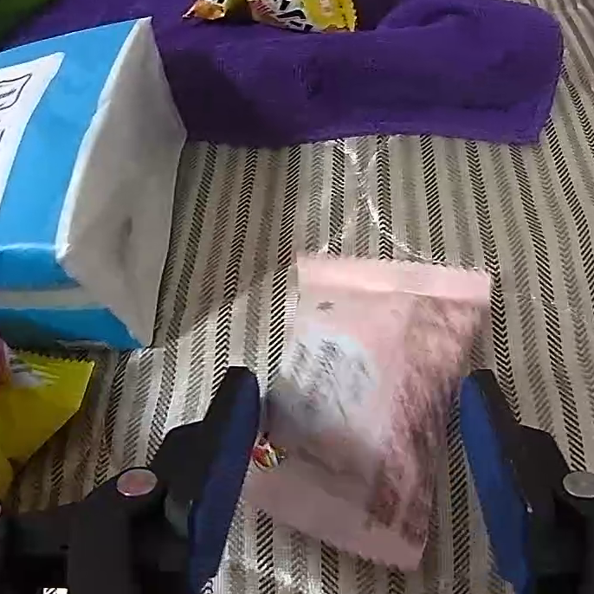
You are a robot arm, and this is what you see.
the pale pink snack packet @ (x=360, y=397) measured width (millimeters) ... 40
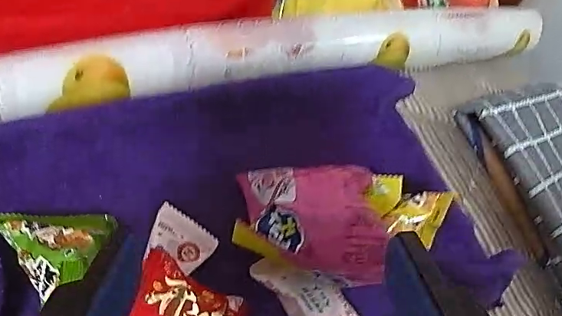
the pink snack packet @ (x=316, y=214) measured width (millimeters) ... 69
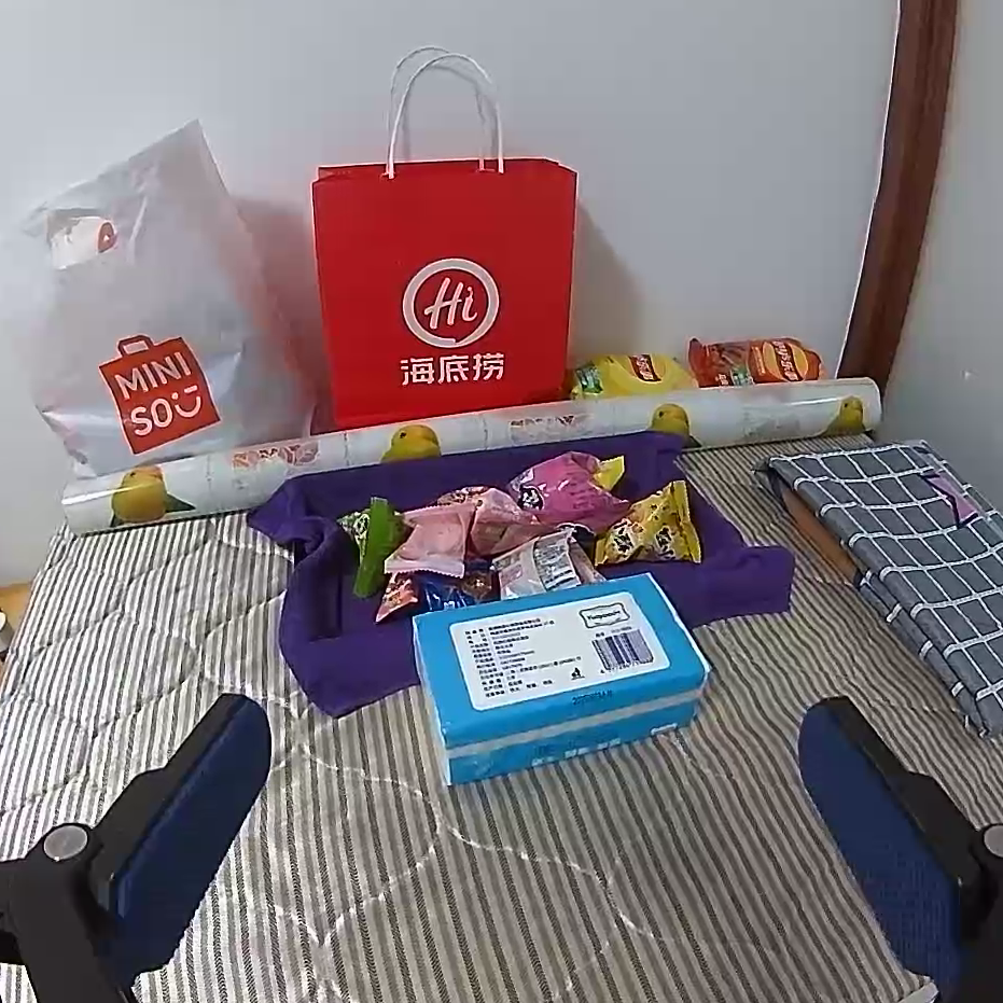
the blue tissue pack @ (x=560, y=673) measured width (millimeters) ... 98
